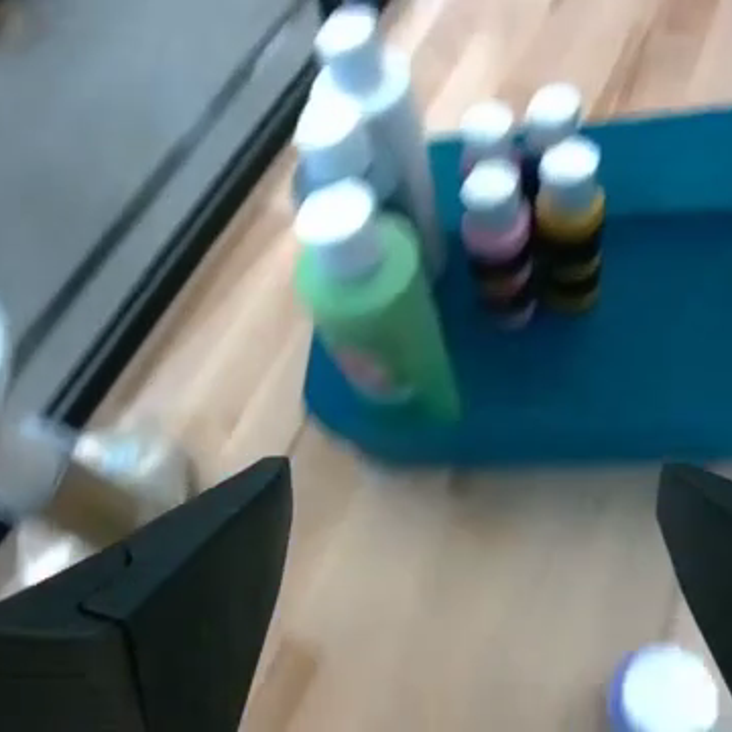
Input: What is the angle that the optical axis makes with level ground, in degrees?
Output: 56
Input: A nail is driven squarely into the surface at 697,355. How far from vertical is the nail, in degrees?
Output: 0
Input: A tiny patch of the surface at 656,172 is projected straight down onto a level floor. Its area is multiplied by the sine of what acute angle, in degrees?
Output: 6
